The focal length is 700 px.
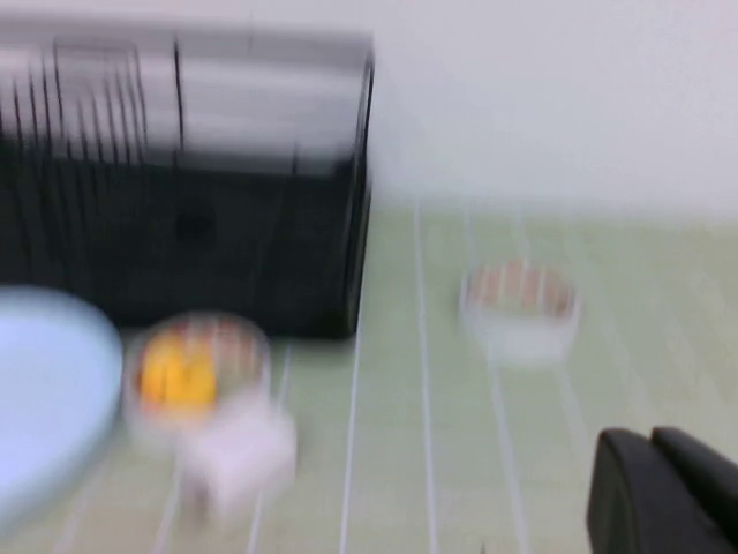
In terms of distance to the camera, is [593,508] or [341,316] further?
[341,316]

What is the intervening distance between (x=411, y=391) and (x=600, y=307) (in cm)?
19.8

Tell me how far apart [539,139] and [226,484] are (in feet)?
1.553

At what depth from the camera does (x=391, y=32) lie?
648mm

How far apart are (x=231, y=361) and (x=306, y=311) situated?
6.3 centimetres

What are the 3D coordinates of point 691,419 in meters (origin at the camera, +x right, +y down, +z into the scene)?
(0.216, 0.083, 0.468)

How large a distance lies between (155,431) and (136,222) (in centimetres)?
26.0

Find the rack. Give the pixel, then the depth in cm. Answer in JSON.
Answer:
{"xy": [185, 174], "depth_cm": 70.3}

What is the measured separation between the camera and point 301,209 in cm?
65.7

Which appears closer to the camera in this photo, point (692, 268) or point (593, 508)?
point (593, 508)

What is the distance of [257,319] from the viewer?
49.8cm

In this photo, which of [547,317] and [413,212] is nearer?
[547,317]

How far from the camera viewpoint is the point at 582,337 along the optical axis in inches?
21.21

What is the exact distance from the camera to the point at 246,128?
28.83 inches

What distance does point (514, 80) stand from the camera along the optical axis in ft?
2.166

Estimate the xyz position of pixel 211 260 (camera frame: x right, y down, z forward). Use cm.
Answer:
(-12.6, -2.7, 57.1)

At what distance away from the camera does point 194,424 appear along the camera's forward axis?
0.416 meters

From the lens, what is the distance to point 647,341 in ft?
1.774
